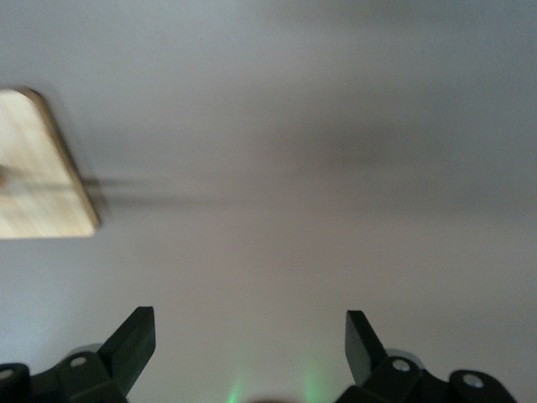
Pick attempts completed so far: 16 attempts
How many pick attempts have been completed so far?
16 pick attempts have been completed so far.
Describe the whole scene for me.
A plain greyish surface fills most of the view, with soft shadows across it. A light wooden piece with rounded corners comes in from the left edge, and two black gripper fingers reach in from the bottom corners. There is a faint green glow at the bottom between the fingers.
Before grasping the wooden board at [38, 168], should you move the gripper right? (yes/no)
No.
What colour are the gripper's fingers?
Black.
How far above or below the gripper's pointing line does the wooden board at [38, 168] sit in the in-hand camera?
About 8.5 cm up.
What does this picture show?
It shows a gripper's view of a mostly bare, pale surface with a flat piece of wood partly visible at the left.
